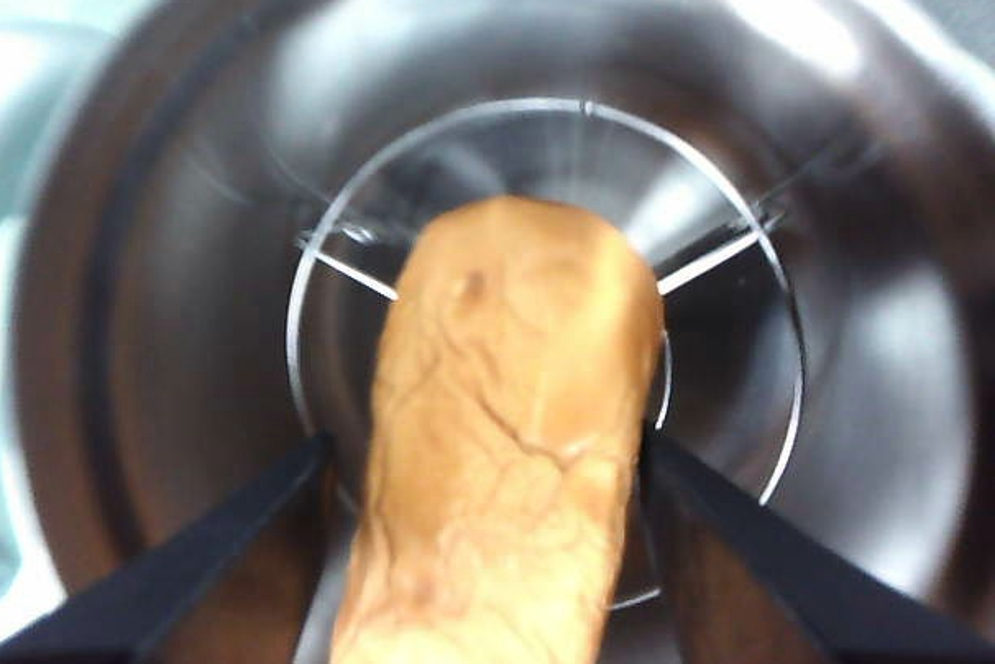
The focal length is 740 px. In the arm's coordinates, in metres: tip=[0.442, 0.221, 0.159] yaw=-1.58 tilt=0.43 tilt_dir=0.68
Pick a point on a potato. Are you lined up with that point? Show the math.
Potato: at (503, 429)
Where the gripper would land: (488, 454)
Offset right in the picture ~ 0.006 m
Offset up in the picture ~ 0.009 m
Picture right, in the arm's axes = (cos(yaw), sin(yaw)) = (cos(-1.58), sin(-1.58)) = (-0.009, -1.000)
Picture up, in the arm's axes = (-sin(yaw), cos(yaw)) = (1.000, -0.009)
Move = offset right * picture right + offset up * picture up = 0.006 * (-0.009, -1.000) + 0.009 * (1.000, -0.009) = (0.009, -0.006) m
Target = tip + move = (0.442, 0.221) + (0.009, -0.006) = (0.451, 0.215) m
Length of the move = sqrt(0.009**2 + (-0.006)**2) = 0.011 m
Lined up (within 0.02 m)? 0.011 < 0.02, so yes
